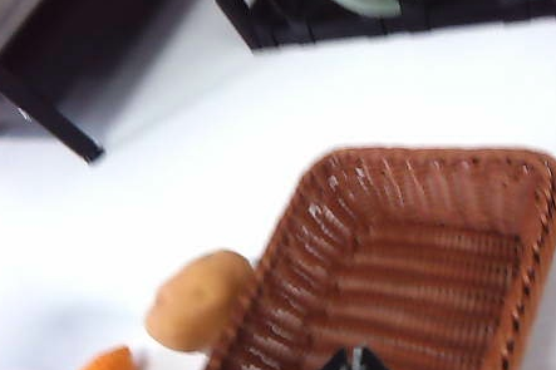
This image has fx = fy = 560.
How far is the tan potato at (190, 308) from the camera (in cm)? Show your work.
Actual size ≈ 7.9 cm
Opposite edges: (169, 346), (225, 251)
Size in the image = √((225 - 169)² + (346 - 251)²) = 110 px
Depth = focal length × actual size / size in the image = 560 × 7.9 / 110 = 40.2 cm
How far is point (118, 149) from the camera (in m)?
0.697
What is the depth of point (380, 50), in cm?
57.3
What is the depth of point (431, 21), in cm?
54.4
